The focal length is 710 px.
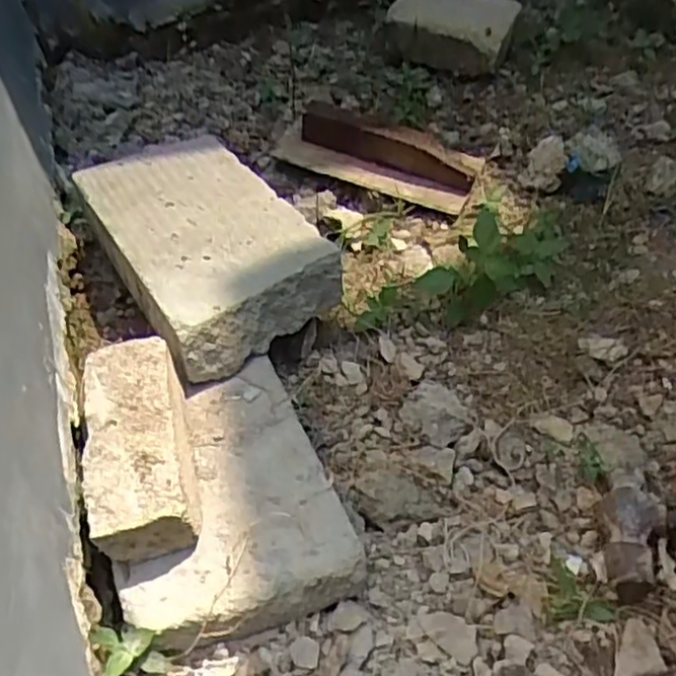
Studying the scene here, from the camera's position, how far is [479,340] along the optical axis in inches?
33.19

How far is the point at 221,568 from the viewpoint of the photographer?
58.8 cm

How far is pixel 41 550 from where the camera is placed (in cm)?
50.1

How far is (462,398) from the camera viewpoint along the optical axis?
78.0 cm

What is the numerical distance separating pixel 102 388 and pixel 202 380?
10.6 centimetres

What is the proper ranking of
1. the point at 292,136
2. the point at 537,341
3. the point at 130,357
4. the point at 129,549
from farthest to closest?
the point at 292,136 > the point at 537,341 > the point at 130,357 > the point at 129,549

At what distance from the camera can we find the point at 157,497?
0.553 metres

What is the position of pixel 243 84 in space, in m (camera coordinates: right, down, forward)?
(-0.158, -0.425, 1.200)

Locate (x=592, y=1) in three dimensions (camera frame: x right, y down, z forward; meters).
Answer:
(0.421, -0.557, 1.175)

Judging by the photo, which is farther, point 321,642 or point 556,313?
point 556,313

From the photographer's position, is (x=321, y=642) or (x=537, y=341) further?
(x=537, y=341)

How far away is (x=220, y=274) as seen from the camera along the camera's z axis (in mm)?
738

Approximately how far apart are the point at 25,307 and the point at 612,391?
59.1 centimetres

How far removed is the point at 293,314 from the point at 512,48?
673 millimetres

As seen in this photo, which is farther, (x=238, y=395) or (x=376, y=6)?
(x=376, y=6)

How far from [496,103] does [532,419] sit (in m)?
0.582

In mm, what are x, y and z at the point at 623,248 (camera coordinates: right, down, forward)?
(360, -112, 891)

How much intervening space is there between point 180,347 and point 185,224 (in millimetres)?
199

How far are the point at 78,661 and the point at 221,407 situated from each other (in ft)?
0.871

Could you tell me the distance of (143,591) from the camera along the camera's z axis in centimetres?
58.4

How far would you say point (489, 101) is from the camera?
110.8 centimetres

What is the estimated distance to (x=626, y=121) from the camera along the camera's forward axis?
3.415ft

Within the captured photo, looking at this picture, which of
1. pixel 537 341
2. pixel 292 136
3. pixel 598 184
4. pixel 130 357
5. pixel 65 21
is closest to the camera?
pixel 130 357
